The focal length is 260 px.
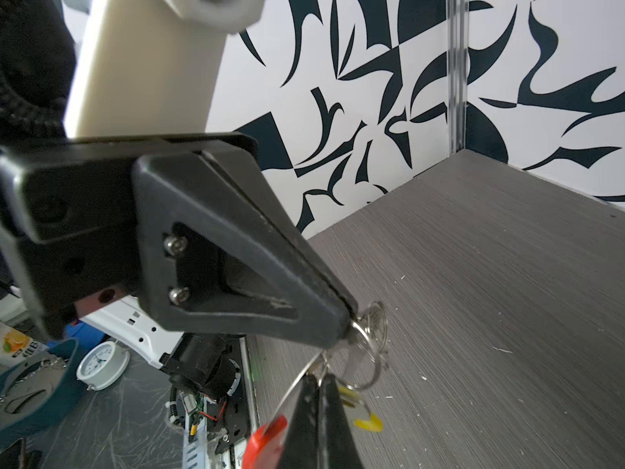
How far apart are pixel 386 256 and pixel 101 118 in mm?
534

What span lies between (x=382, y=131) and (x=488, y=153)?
0.296 meters

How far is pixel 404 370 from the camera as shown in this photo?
1.290 ft

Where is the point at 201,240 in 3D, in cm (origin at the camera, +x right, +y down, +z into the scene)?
(-4.1, 0.2, 9.8)

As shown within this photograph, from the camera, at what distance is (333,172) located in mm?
710

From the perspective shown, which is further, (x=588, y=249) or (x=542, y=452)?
(x=588, y=249)

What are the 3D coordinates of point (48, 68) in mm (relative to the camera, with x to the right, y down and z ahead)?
(-114, -67, 116)

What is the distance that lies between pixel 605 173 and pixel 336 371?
60.0 cm

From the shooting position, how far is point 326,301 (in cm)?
7.9

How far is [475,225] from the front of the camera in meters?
0.536

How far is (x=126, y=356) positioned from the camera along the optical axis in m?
0.604

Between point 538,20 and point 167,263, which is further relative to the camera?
point 538,20

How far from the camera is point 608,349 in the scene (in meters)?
0.327

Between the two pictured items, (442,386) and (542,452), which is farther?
(442,386)

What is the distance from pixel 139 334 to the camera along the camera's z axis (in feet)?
1.216

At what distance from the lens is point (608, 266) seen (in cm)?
39.5

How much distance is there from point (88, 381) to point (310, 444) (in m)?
0.723

